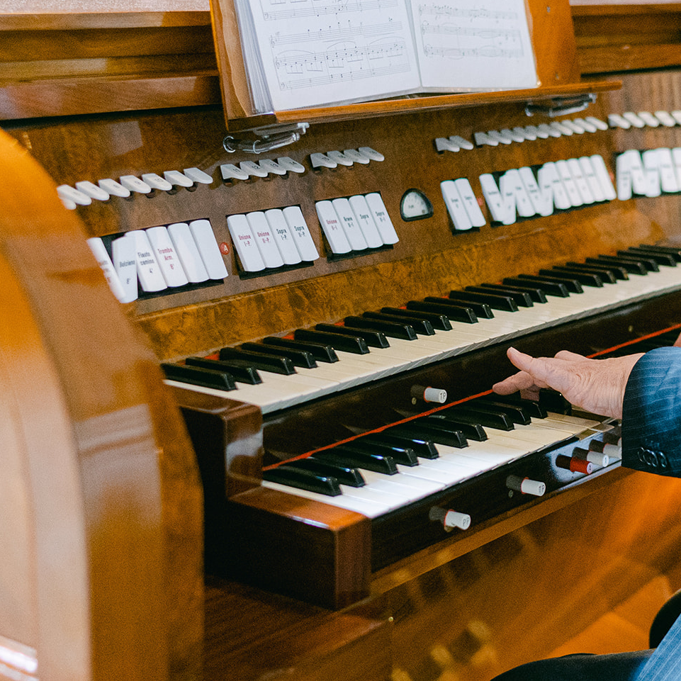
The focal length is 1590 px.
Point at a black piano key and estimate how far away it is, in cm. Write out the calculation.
Position in the image: (360, 459)
Opposite edges: (318, 450), (395, 465)
Apparent size = √((395 − 318)² + (465 − 450)²) = 78 px
Physical size ≈ 7.5 cm
Depth = focal length × physical size ÷ apparent size = 1590 × 7.5 ÷ 78 = 152.9 cm
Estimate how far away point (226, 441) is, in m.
1.41
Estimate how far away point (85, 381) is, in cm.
121.0
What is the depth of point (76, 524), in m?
1.21
